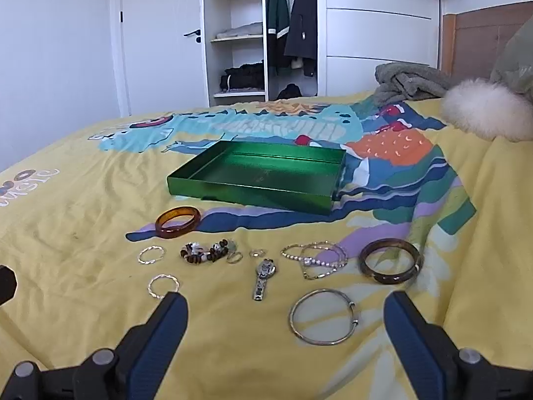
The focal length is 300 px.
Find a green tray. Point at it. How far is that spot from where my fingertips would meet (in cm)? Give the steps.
Where the fingertips would meet: pixel (288, 295), depth ~ 12.9 cm
Green tray: pixel (253, 174), depth ~ 60.8 cm
Forward = object depth - fingertip depth = 60.8 - 12.9 = 47.9 cm
Right of the fingertips ~ -6.7 cm
Down from the fingertips ~ -11.2 cm
Distance = sqrt(forward**2 + right**2 + down**2) = sqrt(47.9**2 + (-6.7)**2 + (-11.2)**2) = 49.6 cm
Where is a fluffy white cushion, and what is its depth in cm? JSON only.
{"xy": [486, 109], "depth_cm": 47.5}
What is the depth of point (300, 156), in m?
0.660
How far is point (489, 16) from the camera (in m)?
0.796
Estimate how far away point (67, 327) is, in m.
0.270
